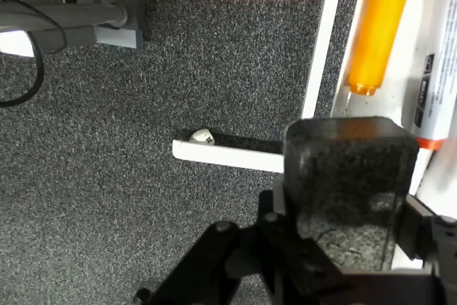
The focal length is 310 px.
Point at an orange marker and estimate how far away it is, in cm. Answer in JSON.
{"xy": [381, 38], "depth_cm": 14.2}
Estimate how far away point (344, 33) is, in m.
0.875
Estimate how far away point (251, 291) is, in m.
1.359
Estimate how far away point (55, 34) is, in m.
0.603
